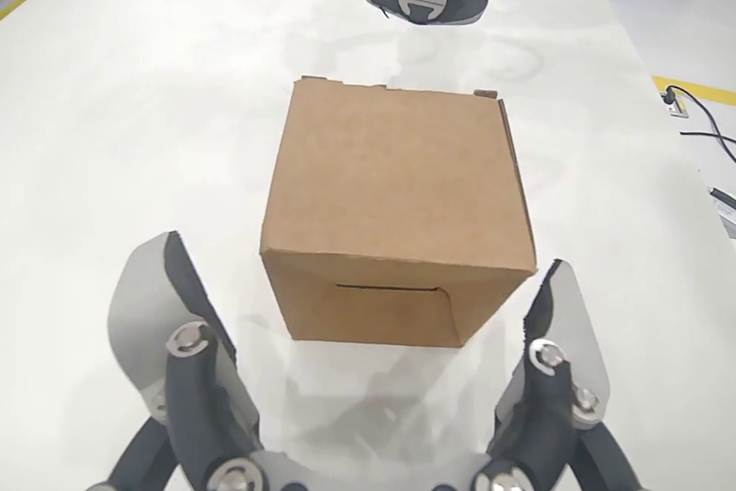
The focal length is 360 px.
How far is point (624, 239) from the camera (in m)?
0.21
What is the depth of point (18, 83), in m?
0.25
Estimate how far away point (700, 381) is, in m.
0.17
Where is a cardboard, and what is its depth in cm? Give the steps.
Location: (398, 233)
Opposite edges: (267, 206), (528, 220)
Apparent size = √((528 − 267)² + (220 − 206)²) = 261 px
Real size ≈ 7.9 cm
Depth = focal length × real size / apparent size = 360 × 7.9 / 261 = 10.9 cm
